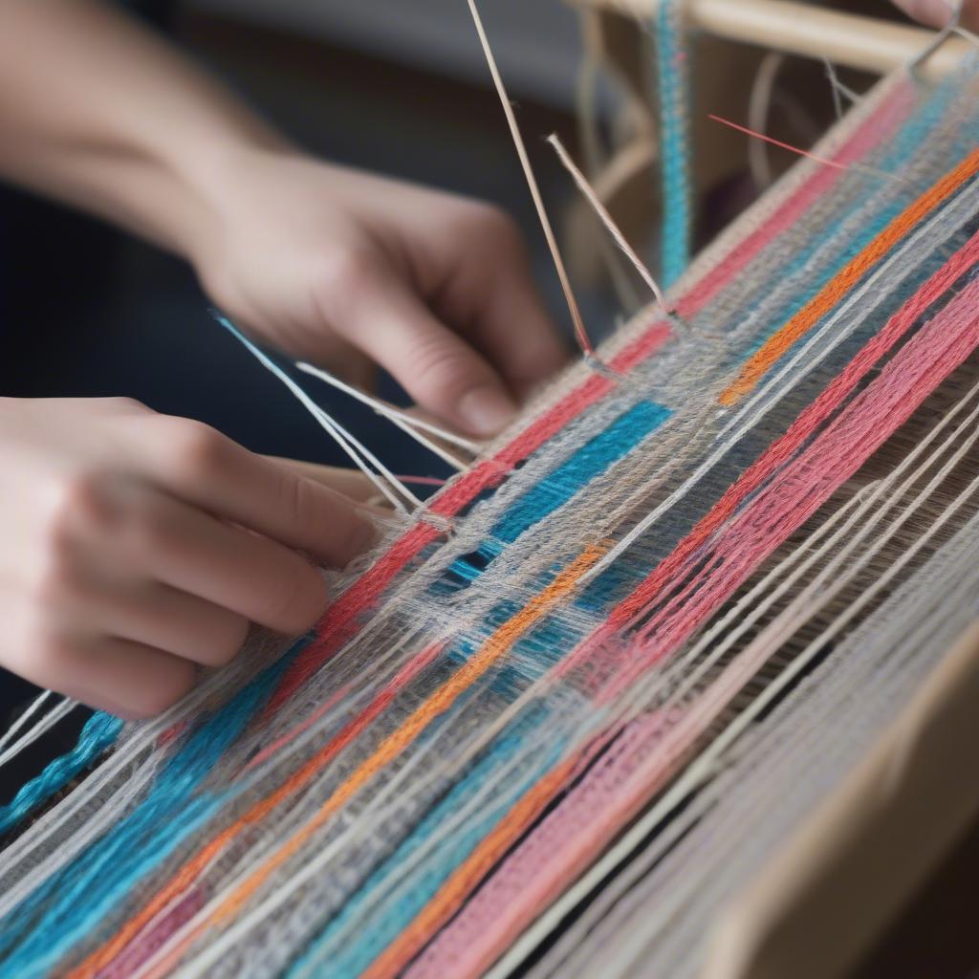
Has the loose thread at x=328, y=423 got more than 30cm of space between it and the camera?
yes
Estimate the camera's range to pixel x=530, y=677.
~33.1cm
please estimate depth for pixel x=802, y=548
~33.7cm
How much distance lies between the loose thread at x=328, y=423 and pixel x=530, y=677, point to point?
~8.7cm
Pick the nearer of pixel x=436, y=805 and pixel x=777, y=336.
pixel x=436, y=805
